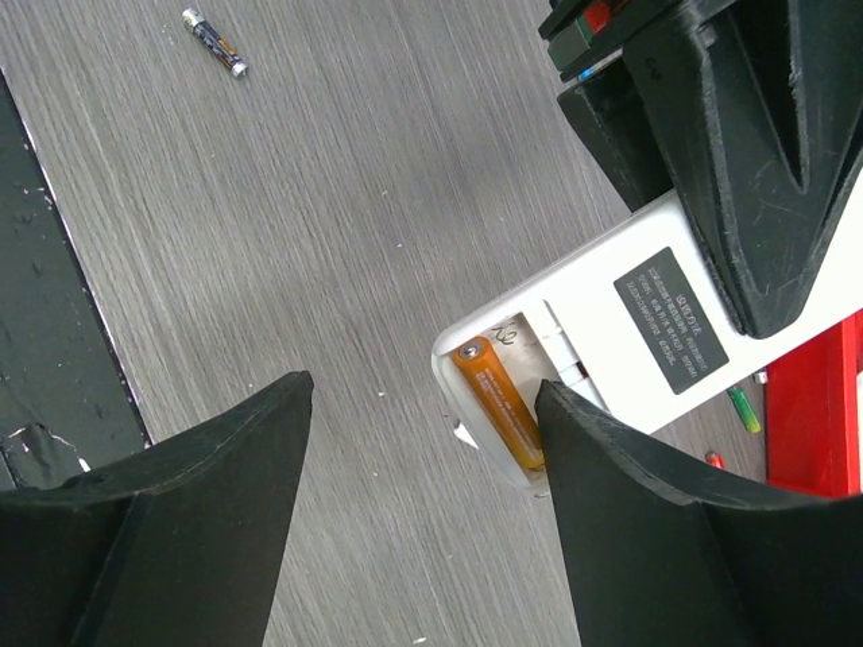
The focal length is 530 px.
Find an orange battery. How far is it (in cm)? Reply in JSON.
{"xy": [478, 360], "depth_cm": 13.7}
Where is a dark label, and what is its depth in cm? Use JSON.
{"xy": [657, 295], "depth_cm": 13.2}
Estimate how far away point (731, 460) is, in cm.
43.5
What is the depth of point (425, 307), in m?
0.342
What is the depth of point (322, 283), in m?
0.319
